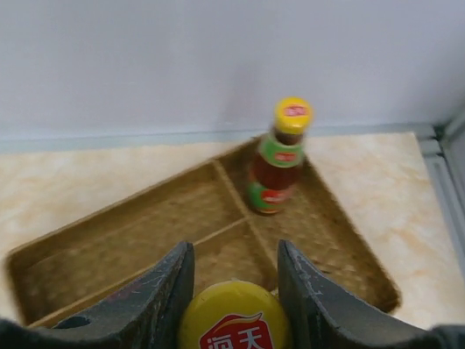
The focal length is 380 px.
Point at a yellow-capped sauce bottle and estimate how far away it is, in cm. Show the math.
Location: (276, 164)
Edges: (258, 146), (302, 165)
Apparent size = √((302 − 258)² + (165 − 146)²) = 48 px
Actual size ≈ 4.7 cm
Depth = focal length × actual size ÷ apparent size = 380 × 4.7 ÷ 48 = 37.2 cm
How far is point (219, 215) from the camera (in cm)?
48.3
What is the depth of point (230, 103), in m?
0.505
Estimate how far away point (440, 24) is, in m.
0.418
